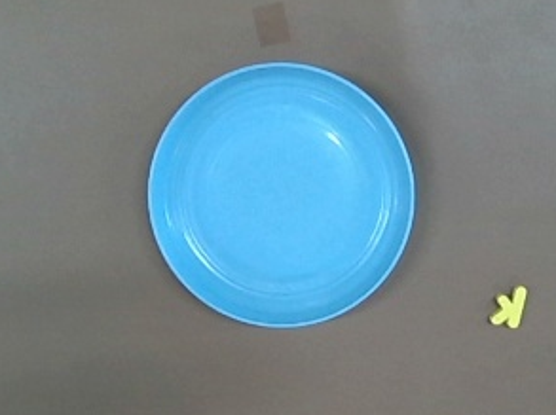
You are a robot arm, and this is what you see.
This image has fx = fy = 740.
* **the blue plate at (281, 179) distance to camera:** 22.2 inches.
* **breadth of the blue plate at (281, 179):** 7.8 inches.
